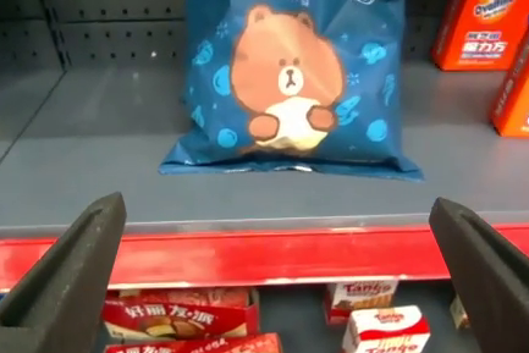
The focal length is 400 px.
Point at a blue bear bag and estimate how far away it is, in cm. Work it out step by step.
Location: (293, 90)
Edge pixels: (185, 84), (399, 89)
Size in the image = √((399 − 185)² + (89 − 84)²) = 214 px
Actual size ≈ 15.8 cm
Distance = focal length × actual size ÷ size in the image = 400 × 15.8 ÷ 214 = 29.5 cm
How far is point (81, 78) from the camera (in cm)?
46.0
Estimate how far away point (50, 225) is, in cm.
28.2
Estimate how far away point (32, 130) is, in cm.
37.9
